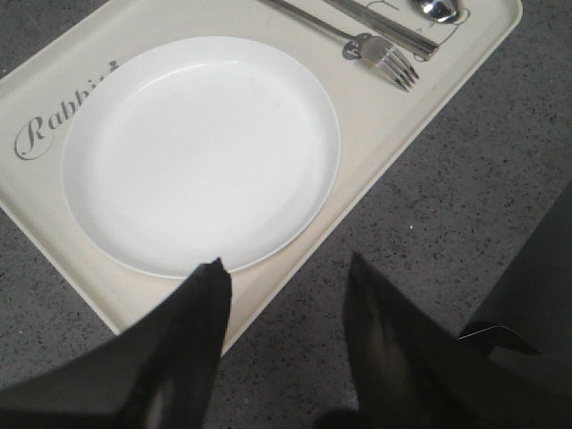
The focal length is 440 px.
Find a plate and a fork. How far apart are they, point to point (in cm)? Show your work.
Plate: pixel (201, 152), depth ≈ 30.9 cm
Fork: pixel (378, 53), depth ≈ 32.9 cm
Gap across the image ≈ 14.9 cm
Depth gap = 32.9 − 30.9 = 2.0 cm
Total distance = √(gap across the image² + depth gap²) = √(14.9² + 2.0²) = 15.0 cm
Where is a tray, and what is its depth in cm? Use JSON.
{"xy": [382, 118], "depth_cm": 31.5}
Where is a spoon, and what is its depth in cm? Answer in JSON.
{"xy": [445, 13], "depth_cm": 35.1}
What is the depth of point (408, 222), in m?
0.281
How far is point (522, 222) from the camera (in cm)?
27.7
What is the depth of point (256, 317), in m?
0.259
